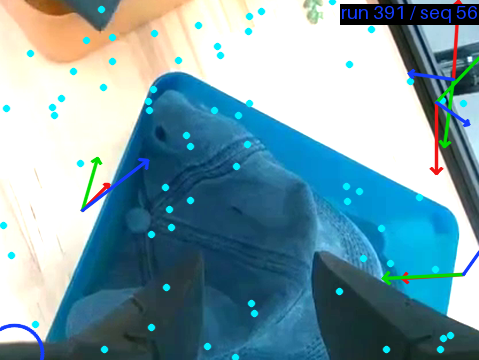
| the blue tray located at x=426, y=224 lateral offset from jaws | right: 5.9 inches |
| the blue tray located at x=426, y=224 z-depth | 11.8 inches |
